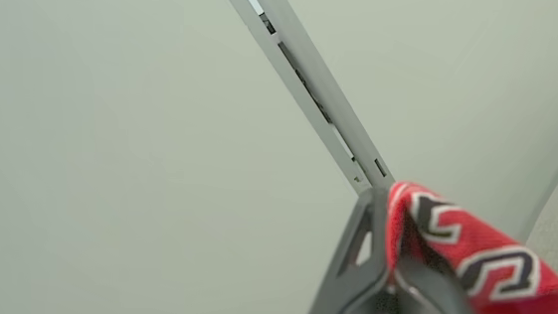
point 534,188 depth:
1021 mm.
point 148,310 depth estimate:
600 mm.
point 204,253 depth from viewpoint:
643 mm.
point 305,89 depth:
762 mm.
